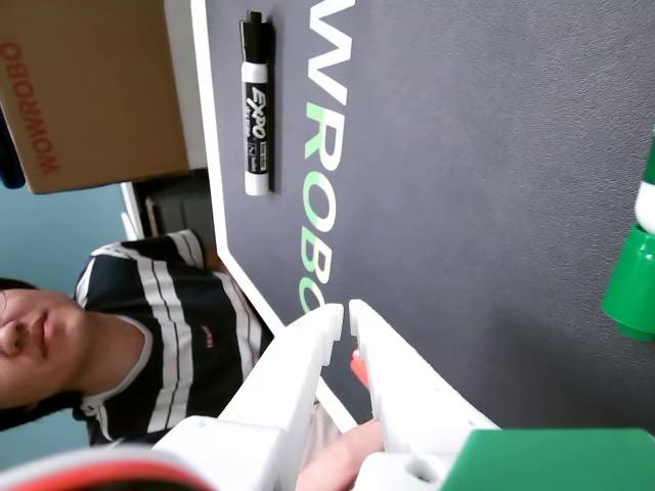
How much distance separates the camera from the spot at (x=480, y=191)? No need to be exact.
4 inches, roughly.

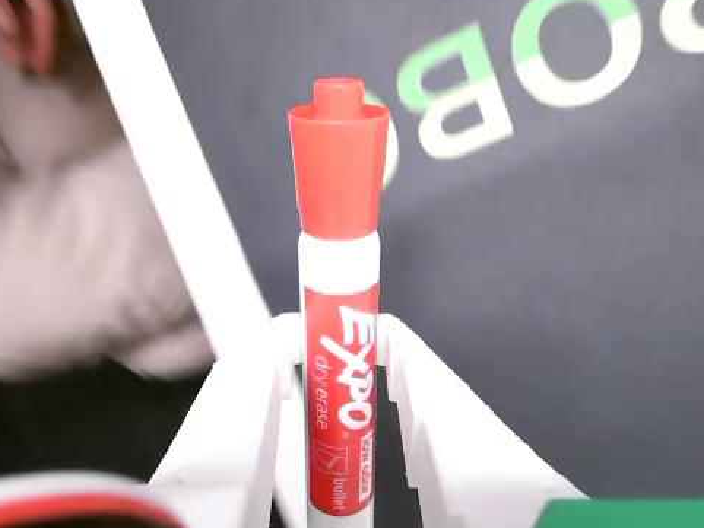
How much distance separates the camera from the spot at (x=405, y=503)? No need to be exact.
8 inches, roughly.

